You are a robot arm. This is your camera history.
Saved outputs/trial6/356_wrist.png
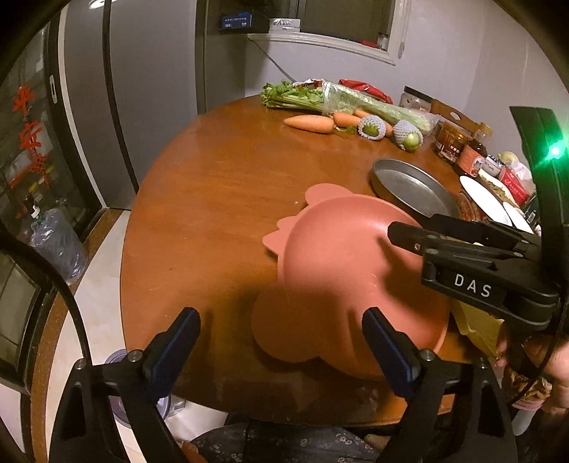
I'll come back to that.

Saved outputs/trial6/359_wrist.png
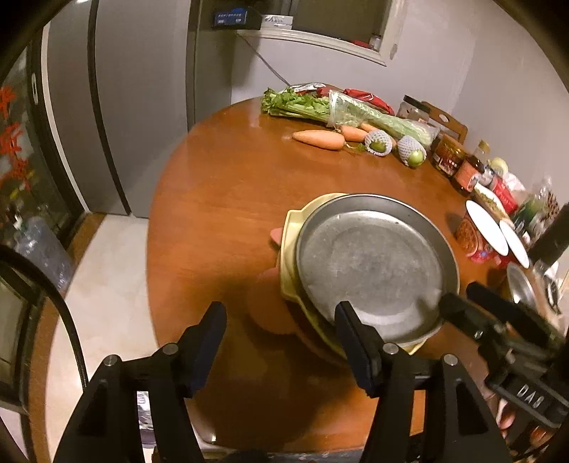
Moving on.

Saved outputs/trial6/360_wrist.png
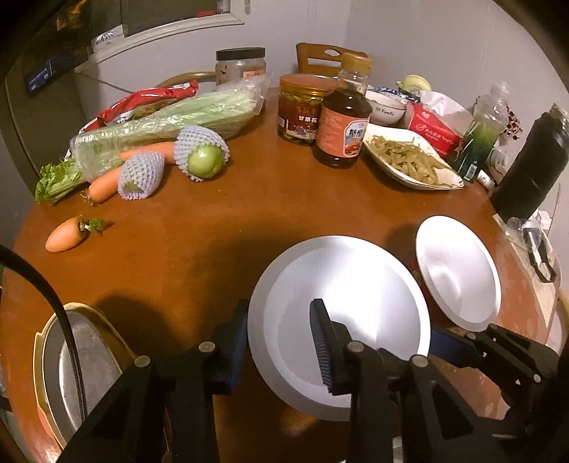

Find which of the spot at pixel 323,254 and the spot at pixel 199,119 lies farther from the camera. spot at pixel 199,119
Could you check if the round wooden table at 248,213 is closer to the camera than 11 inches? Yep.
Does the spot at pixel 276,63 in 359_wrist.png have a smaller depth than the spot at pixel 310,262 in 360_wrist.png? Nope.
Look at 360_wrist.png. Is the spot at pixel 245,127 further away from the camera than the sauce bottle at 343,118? Yep.
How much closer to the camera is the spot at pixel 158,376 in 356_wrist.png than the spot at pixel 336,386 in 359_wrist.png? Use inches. 2.8
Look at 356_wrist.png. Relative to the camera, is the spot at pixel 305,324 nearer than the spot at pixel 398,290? Yep.
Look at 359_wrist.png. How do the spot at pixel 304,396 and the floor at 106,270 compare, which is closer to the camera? spot at pixel 304,396
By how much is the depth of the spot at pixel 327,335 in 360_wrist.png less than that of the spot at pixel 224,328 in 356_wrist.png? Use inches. 1.8
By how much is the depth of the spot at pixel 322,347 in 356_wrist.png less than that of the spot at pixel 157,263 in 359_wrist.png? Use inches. 2.4
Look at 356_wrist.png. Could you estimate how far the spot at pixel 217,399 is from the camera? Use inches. 4.1
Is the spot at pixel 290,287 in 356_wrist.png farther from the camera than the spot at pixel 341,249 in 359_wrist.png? Nope.
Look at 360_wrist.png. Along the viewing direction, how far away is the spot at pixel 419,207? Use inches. 9.6
